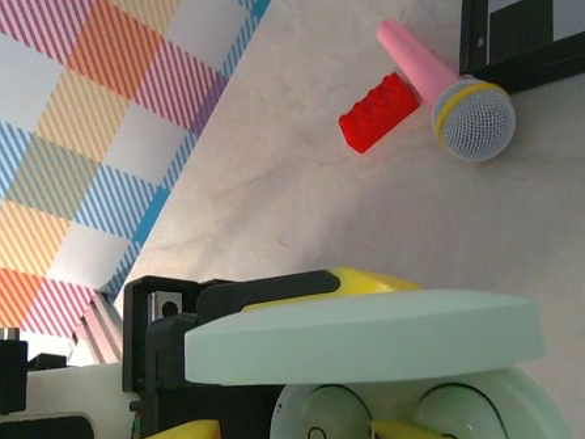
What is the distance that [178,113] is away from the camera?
0.69 meters

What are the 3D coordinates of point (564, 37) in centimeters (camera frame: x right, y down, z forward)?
(16.1, -10.7, 31.1)

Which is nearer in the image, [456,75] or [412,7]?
[456,75]

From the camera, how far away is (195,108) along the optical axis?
2.306 feet

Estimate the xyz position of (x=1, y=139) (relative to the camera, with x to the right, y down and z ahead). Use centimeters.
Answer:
(-33.1, -9.1, 58.5)

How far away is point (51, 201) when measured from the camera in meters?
0.64

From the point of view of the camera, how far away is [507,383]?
3.61 inches

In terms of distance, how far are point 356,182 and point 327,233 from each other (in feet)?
0.17

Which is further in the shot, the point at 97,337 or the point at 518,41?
the point at 97,337

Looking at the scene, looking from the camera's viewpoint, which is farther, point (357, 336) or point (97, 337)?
point (97, 337)

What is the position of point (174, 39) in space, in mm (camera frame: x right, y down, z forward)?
(-147, -223, 652)

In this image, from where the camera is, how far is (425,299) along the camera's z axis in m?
0.07

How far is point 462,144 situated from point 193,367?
0.991 ft

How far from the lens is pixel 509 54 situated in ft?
1.09

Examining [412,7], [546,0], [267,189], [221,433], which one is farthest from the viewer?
[267,189]

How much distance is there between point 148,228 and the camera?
73.3 centimetres

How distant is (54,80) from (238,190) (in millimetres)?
251

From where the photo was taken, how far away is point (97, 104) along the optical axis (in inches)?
24.76

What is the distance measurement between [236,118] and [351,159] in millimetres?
201

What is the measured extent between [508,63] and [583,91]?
51mm

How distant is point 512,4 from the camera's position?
34.4 cm

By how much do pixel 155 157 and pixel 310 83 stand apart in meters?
0.27

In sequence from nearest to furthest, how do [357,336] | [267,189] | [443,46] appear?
[357,336]
[443,46]
[267,189]
